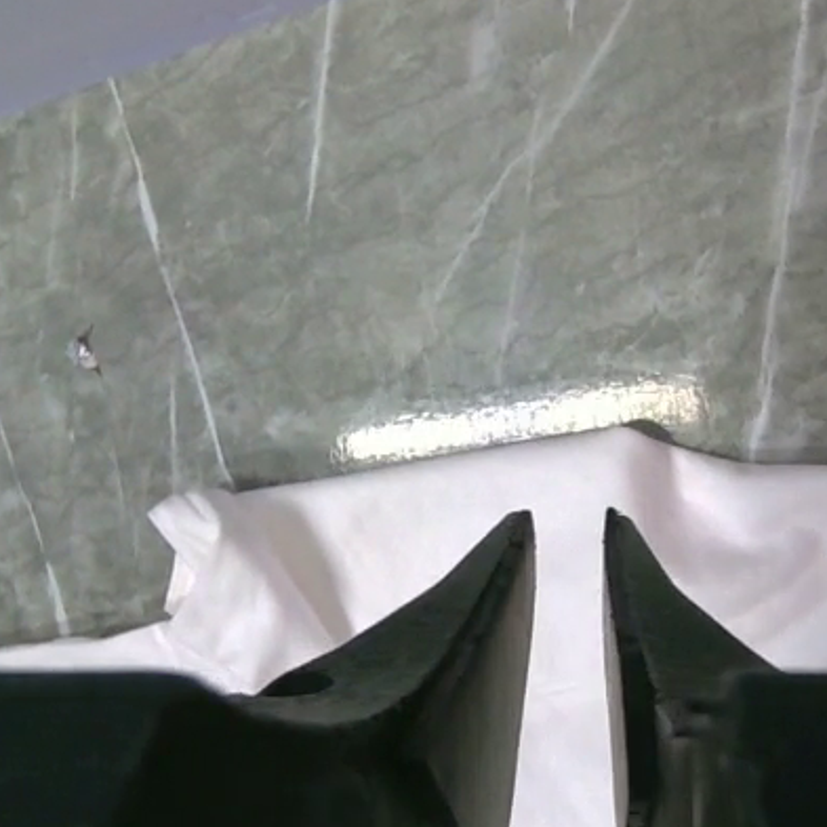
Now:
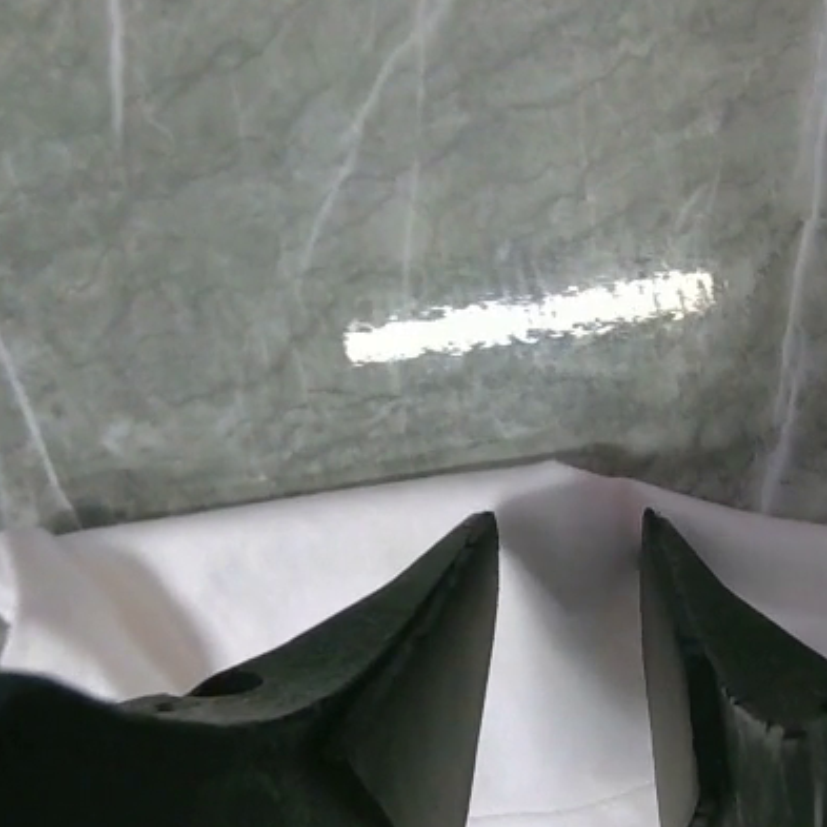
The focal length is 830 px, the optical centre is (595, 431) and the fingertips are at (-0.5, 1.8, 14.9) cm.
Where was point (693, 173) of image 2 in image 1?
[706, 239]
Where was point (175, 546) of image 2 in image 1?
[327, 497]
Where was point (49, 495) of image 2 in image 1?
[215, 472]
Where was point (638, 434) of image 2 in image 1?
[668, 409]
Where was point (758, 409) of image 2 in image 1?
[747, 389]
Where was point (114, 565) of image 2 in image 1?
[277, 514]
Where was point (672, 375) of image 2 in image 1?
[690, 369]
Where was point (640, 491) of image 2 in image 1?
[666, 451]
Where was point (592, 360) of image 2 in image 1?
[637, 360]
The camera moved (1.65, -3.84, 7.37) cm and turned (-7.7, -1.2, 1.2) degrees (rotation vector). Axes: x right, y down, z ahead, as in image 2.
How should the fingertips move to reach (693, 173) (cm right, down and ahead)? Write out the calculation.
Match in image 1: (706, 239)
Lens distortion: small
Without the rotation = (706, 239) rotated by (7.7, 1.2, -1.2) degrees = (723, 114)
Disparity in y = 114 - 173 = -59 px
Pixels from centre = 114 - 431 = -317 px
Depth = (focal length * move down - pixels from centre * move ahead) / disparity = (830 * (-3.84) - (-317) * 7.37) / (-59) = (-3187.2 - (-2336.29)) / (-59) = -850.91 / (-59) = 14.4 cm
Right of the camera = (x - centre x) * depth / focal length = (693 - 595) * 14.4 / 830 = 1.7 cm
Down from the camera = (y - centre y) * depth / focal length = (173 - 431) * 14.4 / 830 = -4.5 cm
From the fingertips = (right, down, depth) - fingertips = (1.7, -4.5, 14.4) - (-0.5, 1.8, 14.9) = (2.2, -6.3, -0.5) cm
Would the fingertips close on that exact spot? no
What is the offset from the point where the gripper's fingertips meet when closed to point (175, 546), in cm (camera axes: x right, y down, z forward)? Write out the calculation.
Match in image 1: (327, 497)
Lens distortion: small
Without the rotation = (327, 497) rotated by (7.7, 1.2, -1.2) degrees = (347, 391)
Disparity in x = 347 - 175 = 172 px
Pixels from centre = 347 - 595 = -248 px
Depth = (focal length * move right - pixels from centre * move ahead) / disparity = (830 * 1.65 - (-248) * 7.37) / 172 = (1369.5 - (-1827.76)) / 172 = 3197.26 / 172 = 18.6 cm
Right of the camera = (x - centre x) * depth / focal length = (175 - 595) * 18.6 / 830 = -9.4 cm
Down from the camera = (y - centre y) * depth / focal length = (546 - 431) * 18.6 / 830 = 2.6 cm
From the fingertips = (right, down, depth) - fingertips = (-9.4, 2.6, 18.6) - (-0.5, 1.8, 14.9) = (-8.9, 0.8, 3.7) cm
Would the fingertips close on that exact spot? no
